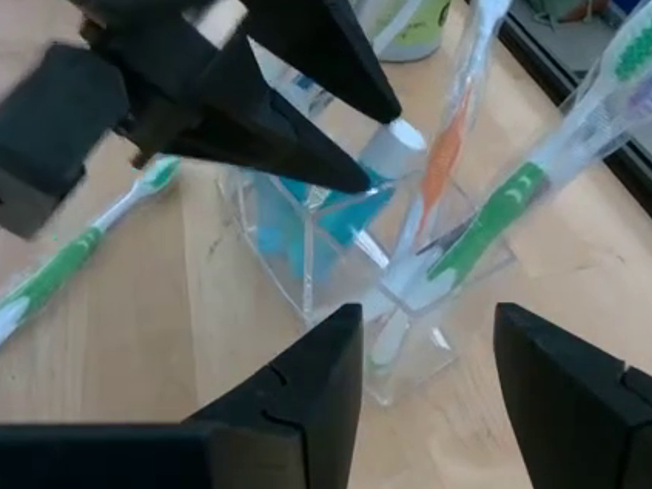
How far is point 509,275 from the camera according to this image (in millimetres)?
281

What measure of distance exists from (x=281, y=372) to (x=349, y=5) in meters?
0.16

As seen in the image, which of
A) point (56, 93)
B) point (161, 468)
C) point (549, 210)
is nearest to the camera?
point (161, 468)

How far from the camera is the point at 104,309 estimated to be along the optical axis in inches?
10.16

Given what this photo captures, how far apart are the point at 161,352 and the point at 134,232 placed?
7.9 centimetres

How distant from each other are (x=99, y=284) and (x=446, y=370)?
0.18 meters

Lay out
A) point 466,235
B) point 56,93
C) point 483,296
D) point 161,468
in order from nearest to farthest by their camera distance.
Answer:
point 161,468 < point 56,93 < point 466,235 < point 483,296

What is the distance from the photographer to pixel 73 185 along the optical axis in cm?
11.7

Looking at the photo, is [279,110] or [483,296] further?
[483,296]

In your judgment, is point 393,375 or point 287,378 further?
point 393,375

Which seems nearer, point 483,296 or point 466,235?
point 466,235

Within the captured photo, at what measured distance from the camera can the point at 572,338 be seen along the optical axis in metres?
0.08

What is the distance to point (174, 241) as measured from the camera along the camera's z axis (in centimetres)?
28.7

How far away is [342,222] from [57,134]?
11.7cm

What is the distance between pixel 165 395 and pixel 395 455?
0.345 feet

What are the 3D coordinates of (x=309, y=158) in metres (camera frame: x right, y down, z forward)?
(-0.005, -0.030, 0.177)

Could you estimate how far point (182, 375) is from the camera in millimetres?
237

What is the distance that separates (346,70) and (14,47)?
12.97 inches

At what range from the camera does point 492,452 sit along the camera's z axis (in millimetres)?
218

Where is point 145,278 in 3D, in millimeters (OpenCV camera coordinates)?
(-93, 18, 270)

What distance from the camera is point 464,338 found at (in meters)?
0.25

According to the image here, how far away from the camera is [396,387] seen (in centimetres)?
23.6

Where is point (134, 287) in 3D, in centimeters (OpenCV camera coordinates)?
(-9.7, 2.2, 26.7)
